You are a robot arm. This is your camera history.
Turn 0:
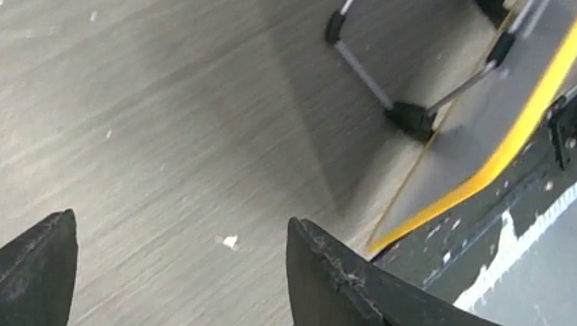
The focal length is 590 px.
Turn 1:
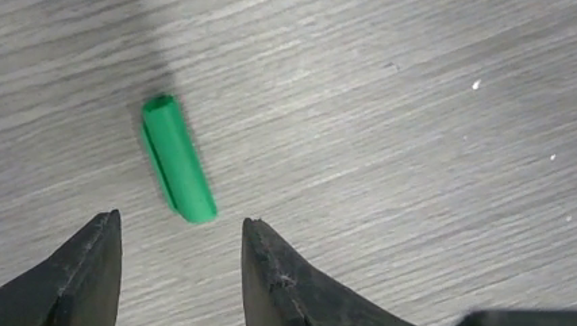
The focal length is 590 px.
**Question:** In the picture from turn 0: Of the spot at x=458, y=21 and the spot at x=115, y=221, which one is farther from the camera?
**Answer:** The spot at x=458, y=21

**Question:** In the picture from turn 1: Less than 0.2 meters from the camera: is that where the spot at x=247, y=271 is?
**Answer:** Yep

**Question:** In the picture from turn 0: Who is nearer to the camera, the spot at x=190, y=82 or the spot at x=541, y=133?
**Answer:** The spot at x=190, y=82

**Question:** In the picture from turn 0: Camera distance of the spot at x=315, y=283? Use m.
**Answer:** 0.116 meters

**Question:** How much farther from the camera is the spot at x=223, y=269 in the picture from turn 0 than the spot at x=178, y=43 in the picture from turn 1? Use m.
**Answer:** 0.265 meters

